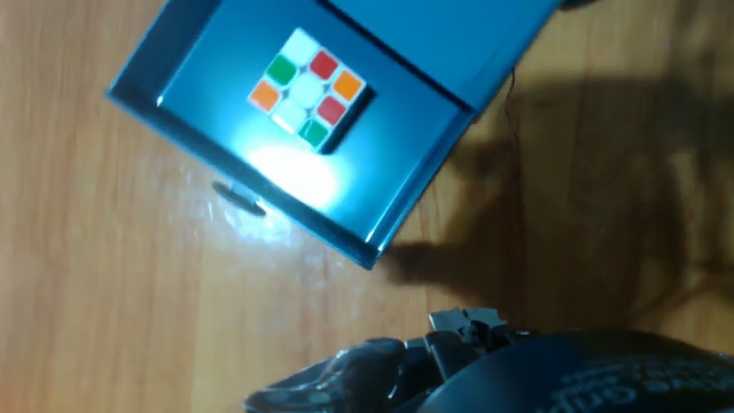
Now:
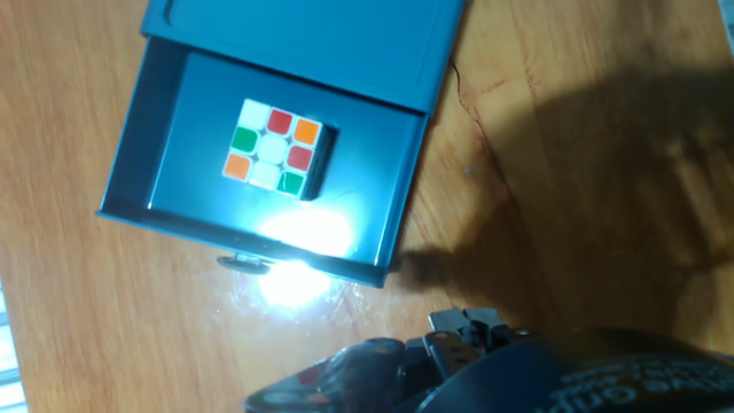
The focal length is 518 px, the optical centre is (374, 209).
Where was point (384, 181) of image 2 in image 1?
[403, 162]
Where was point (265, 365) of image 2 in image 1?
[224, 302]
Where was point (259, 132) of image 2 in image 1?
[299, 68]
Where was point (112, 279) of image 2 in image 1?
[97, 165]
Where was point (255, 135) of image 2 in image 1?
[294, 70]
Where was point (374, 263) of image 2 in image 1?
[365, 239]
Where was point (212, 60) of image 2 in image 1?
out of view
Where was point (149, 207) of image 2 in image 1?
[158, 103]
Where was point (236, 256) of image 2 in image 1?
[233, 187]
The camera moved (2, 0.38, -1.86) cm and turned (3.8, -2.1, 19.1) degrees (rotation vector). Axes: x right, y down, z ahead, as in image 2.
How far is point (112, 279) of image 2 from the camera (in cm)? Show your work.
In image 1: (97, 165)
Lens distortion: small
With the camera's turn undone = (97, 165) rotated by (-3.8, 2.1, -19.1) degrees = (126, 288)
Shift in x = 126 - 112 = 14 px
Pixels from centre = 126 - 374 = -248 px
Depth = (focal length * move right - pixels from centre * move ahead) / shift = (518 * 2 - (-248) * (-1.86)) / 14 = (1036 - 461.28) / 14 = 574.72 / 14 = 41.1 cm
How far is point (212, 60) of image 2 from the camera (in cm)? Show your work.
In image 1: out of view, so can't triangulate
Depth by eye ≈ 40.8 cm
